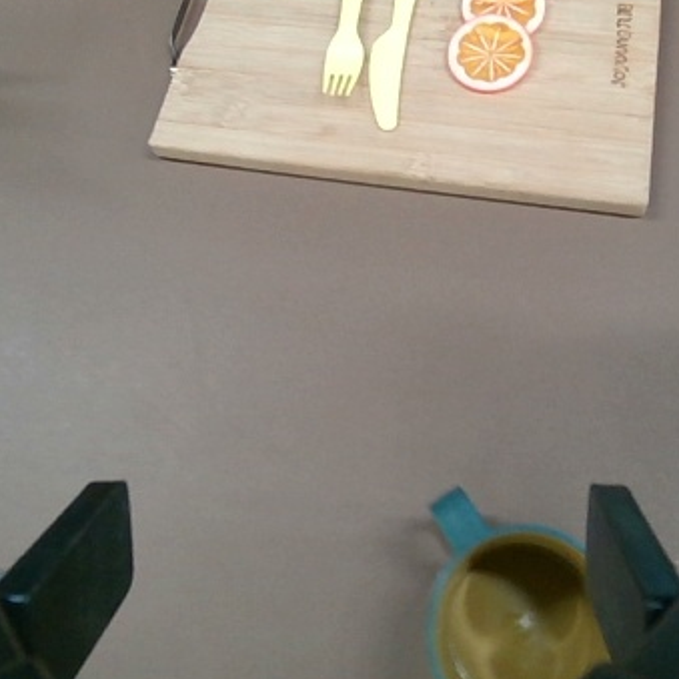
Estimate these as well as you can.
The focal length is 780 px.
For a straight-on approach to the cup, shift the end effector fifty-seven millimetres to the right and one hundred twenty-eight millimetres down.
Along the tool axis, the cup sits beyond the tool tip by one hundred sixty-four millimetres.
